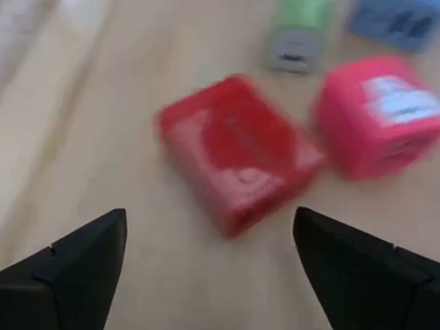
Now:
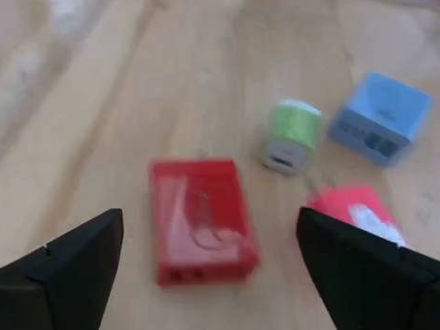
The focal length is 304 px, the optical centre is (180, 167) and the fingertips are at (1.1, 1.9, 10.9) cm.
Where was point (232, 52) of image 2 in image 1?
out of view
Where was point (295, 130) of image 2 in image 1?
[301, 13]
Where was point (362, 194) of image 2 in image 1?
[385, 66]
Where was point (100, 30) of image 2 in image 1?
out of view
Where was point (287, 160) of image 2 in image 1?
[298, 56]
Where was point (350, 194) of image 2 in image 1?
[369, 68]
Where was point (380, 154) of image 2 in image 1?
[409, 37]
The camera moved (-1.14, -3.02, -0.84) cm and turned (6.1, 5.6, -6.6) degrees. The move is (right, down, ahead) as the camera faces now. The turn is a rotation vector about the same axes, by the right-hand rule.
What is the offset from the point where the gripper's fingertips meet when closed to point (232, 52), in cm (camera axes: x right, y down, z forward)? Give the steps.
Same point in image 1: out of view, so can't triangulate
Estimated depth ≈ 25.9 cm
Right of the camera = (x - centre x) * depth / focal length = (232 - 180) * 25.9 / 304 = 4.4 cm
Down from the camera = (y - centre y) * depth / focal length = (52 - 167) * 25.9 / 304 = -9.8 cm
From the fingertips = (right, down, depth) - fingertips = (4.4, -9.8, 25.9) - (1.1, 1.9, 10.9) = (3.3, -11.7, 15.0) cm
If I closed now, would that point be between the fingertips? no
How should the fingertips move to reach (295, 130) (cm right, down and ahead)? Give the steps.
Same point in image 1: (301, 13)
Lens distortion: small
Without the rotation = (301, 13) rotated by (-6.1, -5.6, 6.6) degrees = (277, 68)
Parallax in y = 68 - 130 = -62 px
Pixels from centre = 68 - 167 = -99 px
Depth = (focal length * move down - pixels from centre * move ahead) / parallax = (304 * (-3.02) - (-99) * (-0.84)) / (-62) = (-918.08 - 83.16) / (-62) = -1001.24 / (-62) = 16.1 cm
Right of the camera = (x - centre x) * depth / focal length = (295 - 180) * 16.1 / 304 = 6.1 cm
Down from the camera = (y - centre y) * depth / focal length = (130 - 167) * 16.1 / 304 = -2.0 cm
From the fingertips = (right, down, depth) - fingertips = (6.1, -2.0, 16.1) - (1.1, 1.9, 10.9) = (5.0, -3.9, 5.2) cm
If I closed now, would that point be between the fingertips? no
